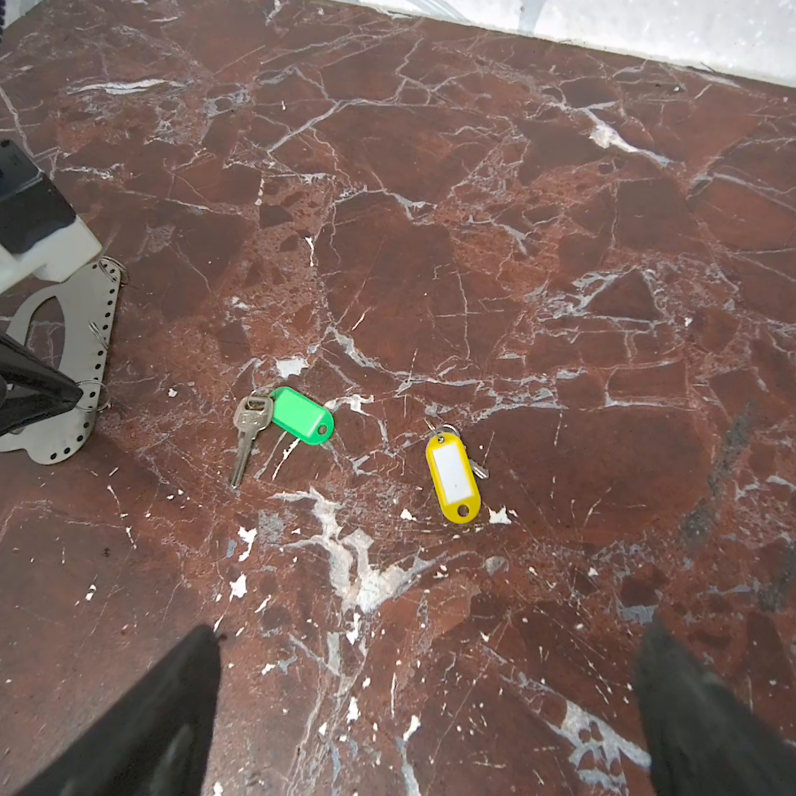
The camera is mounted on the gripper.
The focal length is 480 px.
When listing objects in order starting from the image's right edge, does the green-tagged key at (248, 428) come before or after the gripper?
A) before B) after

B) after

If objects are stored in an array ordered by image column, with index 0 at the left, which gets the last index: the green-tagged key at (248, 428) or the yellow tag at (452, 478)?
A) the yellow tag B) the green-tagged key

A) the yellow tag

